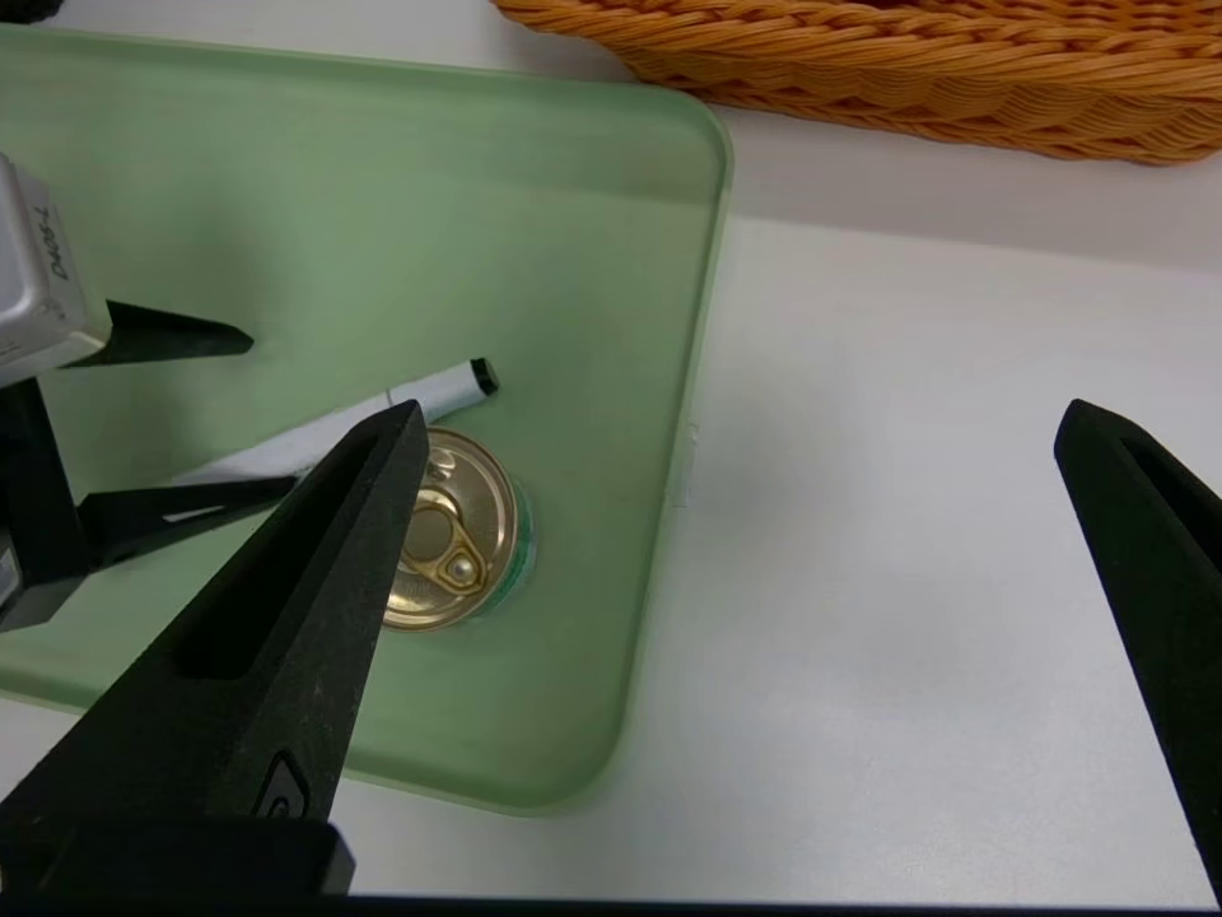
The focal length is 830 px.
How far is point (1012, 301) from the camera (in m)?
0.301
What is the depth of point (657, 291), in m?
0.313
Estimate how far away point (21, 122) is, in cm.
36.0
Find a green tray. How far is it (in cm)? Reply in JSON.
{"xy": [425, 218], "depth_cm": 32.9}
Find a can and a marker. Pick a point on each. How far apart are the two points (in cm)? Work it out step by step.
Can: at (465, 562), depth: about 26.1 cm
Marker: at (460, 386), depth: about 29.5 cm
Gap across the image: about 6.0 cm
Depth gap = 29.5 - 26.1 = 3.4 cm
Straight-line distance = sqrt(gap across the image^2 + depth gap^2) = sqrt(6.0^2 + 3.4^2) = 6.9 cm
